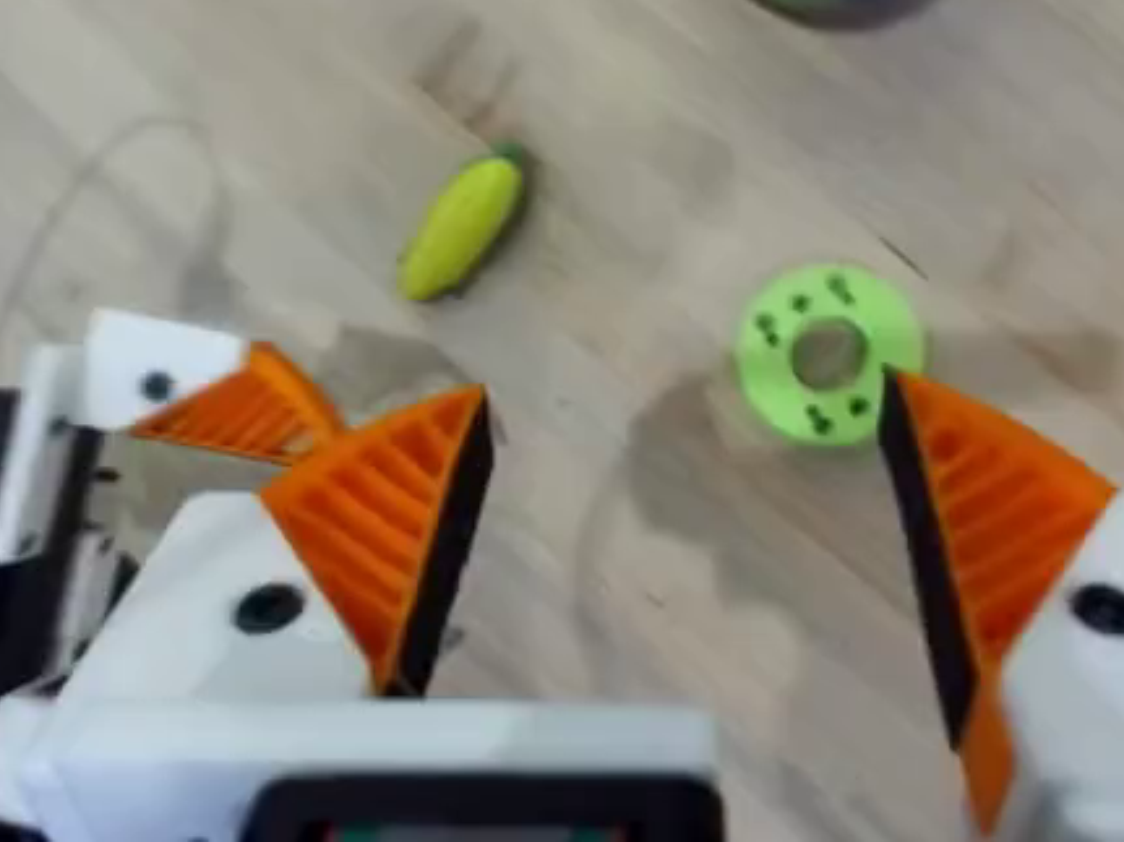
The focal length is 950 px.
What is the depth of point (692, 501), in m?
0.482
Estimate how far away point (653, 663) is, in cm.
48.3
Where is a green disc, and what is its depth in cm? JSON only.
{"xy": [830, 308], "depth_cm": 45.6}
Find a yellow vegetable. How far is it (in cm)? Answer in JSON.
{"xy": [475, 207], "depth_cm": 46.4}
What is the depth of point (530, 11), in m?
0.494
